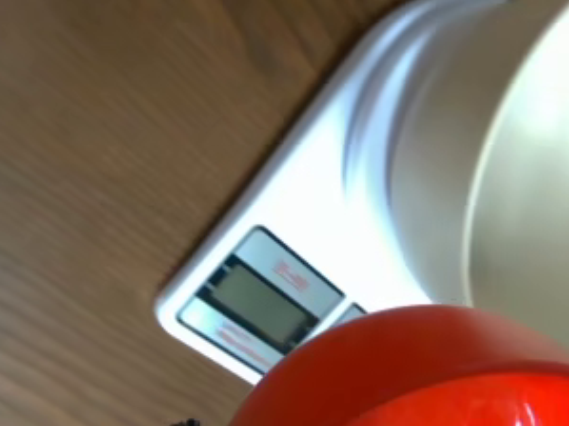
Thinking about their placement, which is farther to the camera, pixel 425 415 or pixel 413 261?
pixel 413 261

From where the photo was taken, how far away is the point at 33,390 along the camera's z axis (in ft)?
0.824

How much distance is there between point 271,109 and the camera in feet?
0.898

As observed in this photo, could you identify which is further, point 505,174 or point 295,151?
point 505,174

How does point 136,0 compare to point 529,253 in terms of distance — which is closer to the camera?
point 136,0

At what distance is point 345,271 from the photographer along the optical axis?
29.3 cm

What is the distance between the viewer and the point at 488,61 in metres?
0.216

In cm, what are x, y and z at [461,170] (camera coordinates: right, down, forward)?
(5.7, -1.4, 20.9)

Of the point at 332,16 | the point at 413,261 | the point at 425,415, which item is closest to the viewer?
the point at 425,415

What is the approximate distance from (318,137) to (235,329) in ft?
0.305

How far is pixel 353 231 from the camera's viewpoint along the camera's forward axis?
287 mm

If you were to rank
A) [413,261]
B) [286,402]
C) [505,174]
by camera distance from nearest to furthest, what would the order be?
[286,402], [413,261], [505,174]

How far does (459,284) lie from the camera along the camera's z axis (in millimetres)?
216

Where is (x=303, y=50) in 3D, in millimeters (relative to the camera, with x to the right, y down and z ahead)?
(7, -70, 274)

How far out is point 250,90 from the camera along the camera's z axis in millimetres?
266

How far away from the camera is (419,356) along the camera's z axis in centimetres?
7.6

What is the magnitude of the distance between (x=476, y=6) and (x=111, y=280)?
0.192 meters

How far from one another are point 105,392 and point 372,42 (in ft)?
0.633

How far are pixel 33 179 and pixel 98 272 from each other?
1.89 inches

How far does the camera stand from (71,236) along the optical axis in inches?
9.54

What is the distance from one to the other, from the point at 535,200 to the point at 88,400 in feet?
0.771

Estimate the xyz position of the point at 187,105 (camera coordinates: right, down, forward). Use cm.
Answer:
(-4.0, -4.4, 25.3)

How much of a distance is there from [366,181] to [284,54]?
0.065 meters
